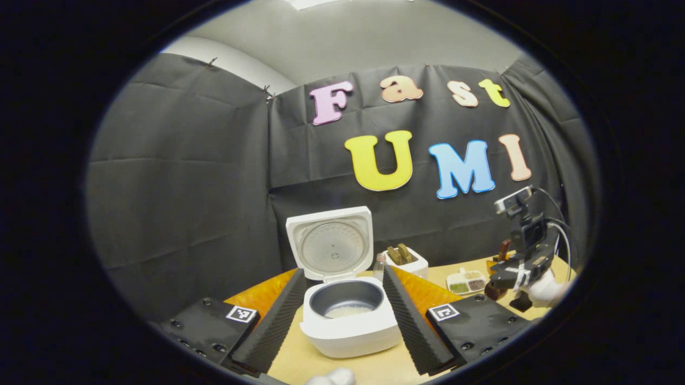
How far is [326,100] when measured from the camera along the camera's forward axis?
1.016m

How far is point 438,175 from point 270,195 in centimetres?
102.0

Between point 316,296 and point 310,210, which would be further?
point 310,210

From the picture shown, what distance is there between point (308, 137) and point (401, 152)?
0.575 meters

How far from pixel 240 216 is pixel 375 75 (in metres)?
1.335

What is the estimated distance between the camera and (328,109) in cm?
100.8

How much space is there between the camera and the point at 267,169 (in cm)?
106.2

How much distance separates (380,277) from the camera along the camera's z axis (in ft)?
1.881

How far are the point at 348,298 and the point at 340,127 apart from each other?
3.281ft

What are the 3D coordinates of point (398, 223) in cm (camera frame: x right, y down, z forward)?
(29.7, 18.4, 85.9)

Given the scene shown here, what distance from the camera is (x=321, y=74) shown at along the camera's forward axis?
7.799 feet

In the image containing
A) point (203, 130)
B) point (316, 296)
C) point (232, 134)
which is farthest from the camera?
point (232, 134)

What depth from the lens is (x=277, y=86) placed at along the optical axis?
220.9 cm

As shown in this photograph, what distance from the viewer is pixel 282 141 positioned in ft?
3.508

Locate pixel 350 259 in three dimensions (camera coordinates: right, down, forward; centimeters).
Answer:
(2.7, 26.4, 55.6)

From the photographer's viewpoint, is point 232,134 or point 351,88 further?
point 351,88

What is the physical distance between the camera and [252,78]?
5.591ft

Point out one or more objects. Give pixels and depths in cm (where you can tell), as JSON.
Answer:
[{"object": "grey pot", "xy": [346, 303], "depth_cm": 51.8}, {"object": "seasoning tray", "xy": [466, 279], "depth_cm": 48.1}, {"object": "white rice cooker", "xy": [350, 327]}]
